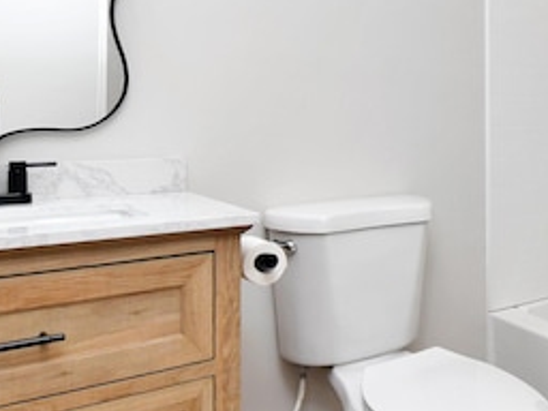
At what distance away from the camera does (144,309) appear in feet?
3.70

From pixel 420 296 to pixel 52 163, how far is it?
0.95 metres

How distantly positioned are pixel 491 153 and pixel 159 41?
1089 mm

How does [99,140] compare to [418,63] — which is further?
[418,63]

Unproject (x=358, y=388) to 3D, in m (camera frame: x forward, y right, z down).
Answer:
(1.53, 0.21, 0.43)

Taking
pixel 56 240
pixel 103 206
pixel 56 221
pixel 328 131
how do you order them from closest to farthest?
pixel 56 240 → pixel 56 221 → pixel 103 206 → pixel 328 131

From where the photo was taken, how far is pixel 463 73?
1897mm

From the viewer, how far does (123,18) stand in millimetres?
1526

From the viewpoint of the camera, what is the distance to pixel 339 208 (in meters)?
1.63

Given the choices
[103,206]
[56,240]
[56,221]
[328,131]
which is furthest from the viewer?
[328,131]

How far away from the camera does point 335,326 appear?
161 centimetres

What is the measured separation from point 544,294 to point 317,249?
3.27ft

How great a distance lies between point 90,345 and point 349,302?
69 centimetres

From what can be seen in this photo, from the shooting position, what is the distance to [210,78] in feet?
5.28

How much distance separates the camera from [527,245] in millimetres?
2043

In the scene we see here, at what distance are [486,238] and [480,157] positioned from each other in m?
0.27

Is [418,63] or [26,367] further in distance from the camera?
[418,63]

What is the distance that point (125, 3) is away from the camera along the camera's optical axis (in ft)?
5.00

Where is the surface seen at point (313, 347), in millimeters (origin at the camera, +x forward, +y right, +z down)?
(1635, 113, 349)

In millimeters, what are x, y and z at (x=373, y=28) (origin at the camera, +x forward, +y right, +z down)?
(1756, 290, -516)

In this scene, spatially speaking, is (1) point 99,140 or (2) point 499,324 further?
(2) point 499,324

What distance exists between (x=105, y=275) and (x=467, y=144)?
126cm

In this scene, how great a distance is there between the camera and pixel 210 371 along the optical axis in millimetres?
1169
